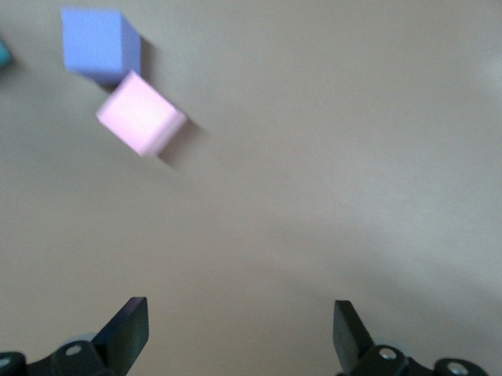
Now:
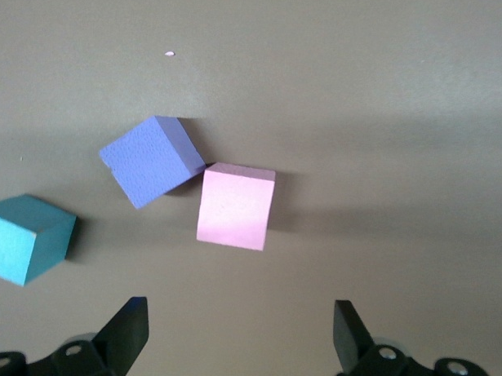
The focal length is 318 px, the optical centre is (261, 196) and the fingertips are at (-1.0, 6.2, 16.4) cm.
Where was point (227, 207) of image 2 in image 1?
[132, 106]
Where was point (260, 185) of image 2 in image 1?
[164, 106]
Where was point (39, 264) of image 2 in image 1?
out of view
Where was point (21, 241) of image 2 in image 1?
out of view
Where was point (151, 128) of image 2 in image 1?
[113, 19]
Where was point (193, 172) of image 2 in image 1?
[124, 70]
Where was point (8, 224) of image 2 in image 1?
out of view
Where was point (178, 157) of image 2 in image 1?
[120, 53]
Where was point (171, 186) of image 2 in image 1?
[102, 70]
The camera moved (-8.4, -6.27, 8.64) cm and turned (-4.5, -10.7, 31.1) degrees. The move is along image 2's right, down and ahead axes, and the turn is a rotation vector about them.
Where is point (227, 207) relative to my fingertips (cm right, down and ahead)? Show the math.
In image 1: (132, 106)
Lens distortion: small
Corrected for the turn = (132, 106) rotated by (4.5, 10.7, -31.1) degrees = (161, 148)
Disparity in x = 161 - 227 = -66 px
Pixels from centre = 161 - 261 = -100 px
Depth = (focal length * move right - pixels from centre * move ahead) / disparity = (318 * (-8.4) - (-100) * 8.64) / (-66) = (-2671.2 - (-864)) / (-66) = -1807.2 / (-66) = 27.4 cm
Right of the camera = (x - centre x) * depth / focal length = (227 - 261) * 27.4 / 318 = -2.9 cm
Down from the camera = (y - centre y) * depth / focal length = (207 - 196) * 27.4 / 318 = 0.9 cm
Offset = (right, down, depth) - fingertips = (-2.9, 0.9, 27.4) - (-1.0, 6.2, 16.4) = (-1.9, -5.3, 11.0) cm
Is that point where the fingertips would close? no
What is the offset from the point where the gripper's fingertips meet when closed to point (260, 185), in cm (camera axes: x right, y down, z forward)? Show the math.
In image 1: (164, 106)
Lens distortion: small
Corrected for the turn = (164, 106) rotated by (4.5, 10.7, -31.1) degrees = (185, 131)
Disparity in x = 185 - 260 = -75 px
Pixels from centre = 185 - 261 = -76 px
Depth = (focal length * move right - pixels from centre * move ahead) / disparity = (318 * (-8.4) - (-76) * 8.64) / (-75) = (-2671.2 - (-656.64)) / (-75) = -2014.56 / (-75) = 26.9 cm
Right of the camera = (x - centre x) * depth / focal length = (260 - 261) * 26.9 / 318 = -0.1 cm
Down from the camera = (y - centre y) * depth / focal length = (185 - 196) * 26.9 / 318 = -0.9 cm
Offset = (right, down, depth) - fingertips = (-0.1, -0.9, 26.9) - (-1.0, 6.2, 16.4) = (0.9, -7.1, 10.5) cm
Is that point where the fingertips would close? no
